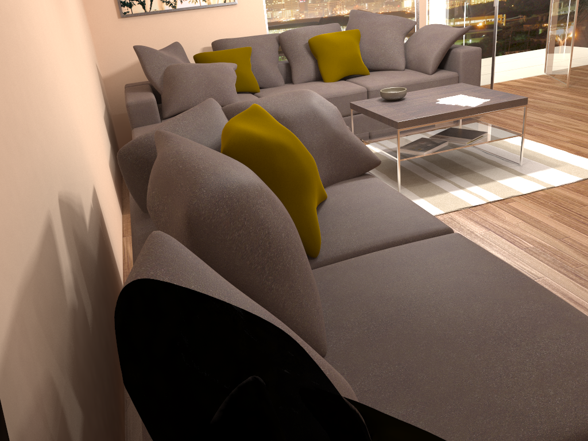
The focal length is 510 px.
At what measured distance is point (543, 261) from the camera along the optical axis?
280cm

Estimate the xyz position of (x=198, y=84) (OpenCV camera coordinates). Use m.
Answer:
(-0.85, -1.23, 4.58)

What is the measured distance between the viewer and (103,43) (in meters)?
5.42

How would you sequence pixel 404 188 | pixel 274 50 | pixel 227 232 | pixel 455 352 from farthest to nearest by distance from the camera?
pixel 274 50 > pixel 404 188 > pixel 455 352 > pixel 227 232

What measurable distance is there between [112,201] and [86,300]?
184 cm

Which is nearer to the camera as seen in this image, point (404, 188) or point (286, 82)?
point (404, 188)

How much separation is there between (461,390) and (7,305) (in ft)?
3.41

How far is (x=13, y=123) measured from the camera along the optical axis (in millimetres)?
1365

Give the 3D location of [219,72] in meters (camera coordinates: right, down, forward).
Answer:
(-0.68, -1.35, 4.66)

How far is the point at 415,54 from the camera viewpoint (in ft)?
17.5

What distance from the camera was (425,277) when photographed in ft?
5.61

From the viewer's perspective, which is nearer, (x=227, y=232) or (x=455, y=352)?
(x=227, y=232)

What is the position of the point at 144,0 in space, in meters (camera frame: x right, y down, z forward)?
(-1.57, -2.33, 5.38)

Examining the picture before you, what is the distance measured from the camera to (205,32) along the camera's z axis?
5.69 m

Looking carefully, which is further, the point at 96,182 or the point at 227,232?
the point at 96,182

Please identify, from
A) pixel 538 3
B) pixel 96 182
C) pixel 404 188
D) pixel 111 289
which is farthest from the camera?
pixel 538 3

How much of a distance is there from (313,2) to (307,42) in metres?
0.84

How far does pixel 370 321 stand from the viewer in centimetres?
153

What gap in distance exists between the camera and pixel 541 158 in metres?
4.24

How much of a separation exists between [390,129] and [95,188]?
270 centimetres

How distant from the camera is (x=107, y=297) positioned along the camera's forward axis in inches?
91.7

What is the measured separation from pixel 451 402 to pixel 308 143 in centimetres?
158

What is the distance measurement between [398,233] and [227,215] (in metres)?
1.01
